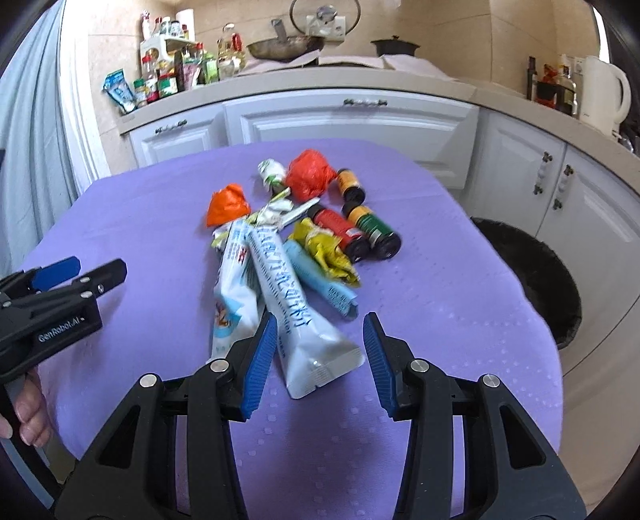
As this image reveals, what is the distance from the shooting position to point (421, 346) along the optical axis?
129mm

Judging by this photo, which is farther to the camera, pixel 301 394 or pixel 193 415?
pixel 301 394

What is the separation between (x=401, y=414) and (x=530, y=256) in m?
0.444

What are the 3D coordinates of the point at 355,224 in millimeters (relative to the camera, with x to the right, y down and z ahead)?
(28, -28, 201)

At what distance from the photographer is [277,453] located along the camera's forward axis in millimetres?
88

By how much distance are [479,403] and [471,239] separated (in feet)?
0.589

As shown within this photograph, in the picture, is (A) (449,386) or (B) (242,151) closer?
(A) (449,386)

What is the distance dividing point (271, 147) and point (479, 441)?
48.8cm

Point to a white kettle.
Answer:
(604, 94)

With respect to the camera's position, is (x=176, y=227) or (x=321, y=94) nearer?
(x=176, y=227)

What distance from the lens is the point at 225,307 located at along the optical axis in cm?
12.9

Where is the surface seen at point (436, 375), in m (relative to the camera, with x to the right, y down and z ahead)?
(0.039, 0.039, 0.069)

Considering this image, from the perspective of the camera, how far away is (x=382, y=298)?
0.158 m

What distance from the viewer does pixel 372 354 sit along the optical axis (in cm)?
9.9

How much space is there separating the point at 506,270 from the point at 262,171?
298 mm

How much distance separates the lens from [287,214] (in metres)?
0.224

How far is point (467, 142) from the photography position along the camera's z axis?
0.631 m

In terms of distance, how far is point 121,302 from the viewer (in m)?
0.158
